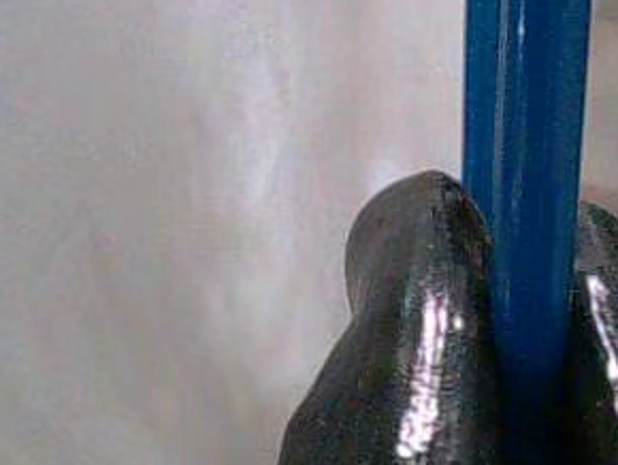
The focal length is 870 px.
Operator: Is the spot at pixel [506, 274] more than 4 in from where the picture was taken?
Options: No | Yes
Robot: No
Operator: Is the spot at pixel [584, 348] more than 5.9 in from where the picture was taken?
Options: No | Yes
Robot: No
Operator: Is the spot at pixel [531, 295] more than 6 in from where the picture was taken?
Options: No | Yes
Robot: No
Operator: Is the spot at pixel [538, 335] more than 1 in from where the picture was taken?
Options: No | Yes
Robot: Yes
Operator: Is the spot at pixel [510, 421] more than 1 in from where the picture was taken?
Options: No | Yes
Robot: Yes
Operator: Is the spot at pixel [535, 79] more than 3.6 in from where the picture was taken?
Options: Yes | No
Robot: No
